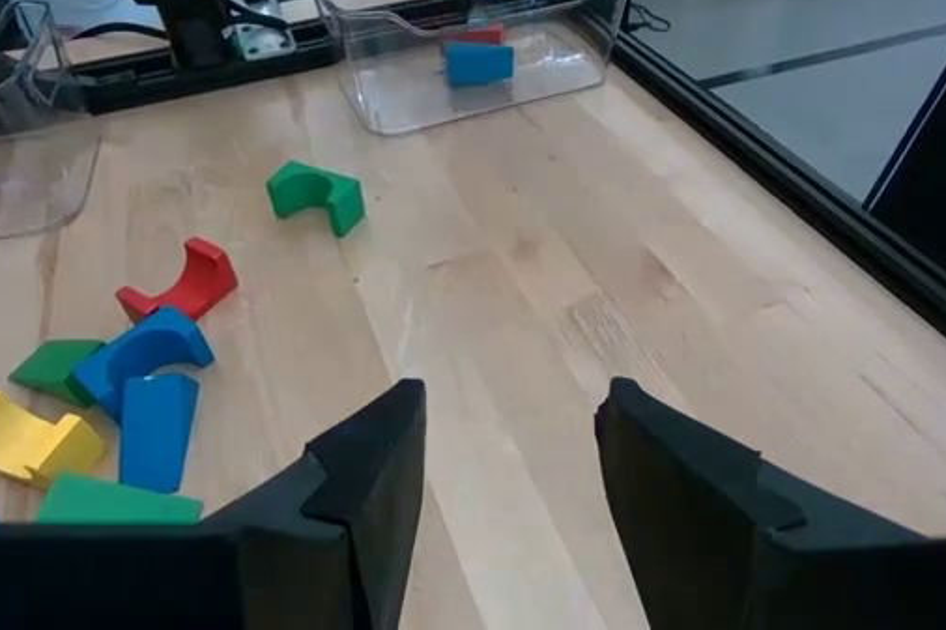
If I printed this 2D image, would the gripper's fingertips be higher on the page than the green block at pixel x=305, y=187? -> no
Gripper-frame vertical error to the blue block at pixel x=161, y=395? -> down: 10.1 centimetres
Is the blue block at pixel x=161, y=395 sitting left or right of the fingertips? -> left
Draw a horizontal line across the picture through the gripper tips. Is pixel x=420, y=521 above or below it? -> below
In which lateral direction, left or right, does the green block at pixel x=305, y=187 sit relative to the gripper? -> left
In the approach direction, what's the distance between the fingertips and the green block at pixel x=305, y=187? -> 33.1 centimetres
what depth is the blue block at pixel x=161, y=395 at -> 30.9 centimetres
